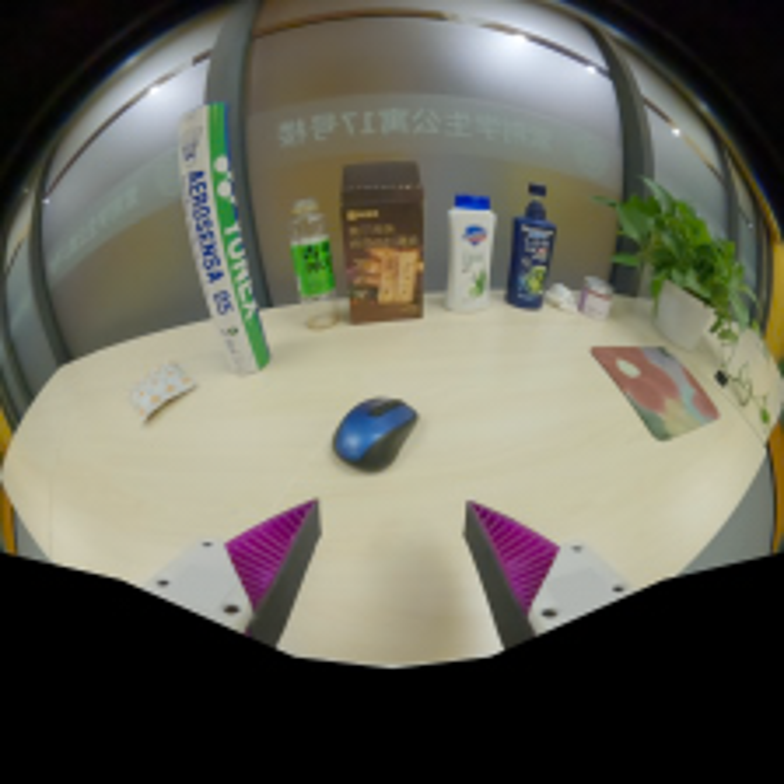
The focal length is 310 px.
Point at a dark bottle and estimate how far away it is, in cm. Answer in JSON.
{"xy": [533, 232], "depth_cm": 42.3}
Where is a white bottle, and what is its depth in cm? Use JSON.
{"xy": [470, 222], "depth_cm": 40.6}
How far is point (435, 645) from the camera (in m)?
0.154
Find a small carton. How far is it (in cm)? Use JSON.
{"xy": [383, 201], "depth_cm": 36.4}
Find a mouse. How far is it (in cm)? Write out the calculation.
Pixel: (372, 435)
Opposite edges: (348, 416), (399, 447)
Size in the image = √((399 - 348)² + (447 - 416)²) = 60 px
Actual size ≈ 5.4 cm
Depth = focal length × actual size / size in the image = 310 × 5.4 / 60 = 27.9 cm
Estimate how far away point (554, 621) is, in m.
0.055
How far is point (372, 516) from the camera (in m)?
0.242
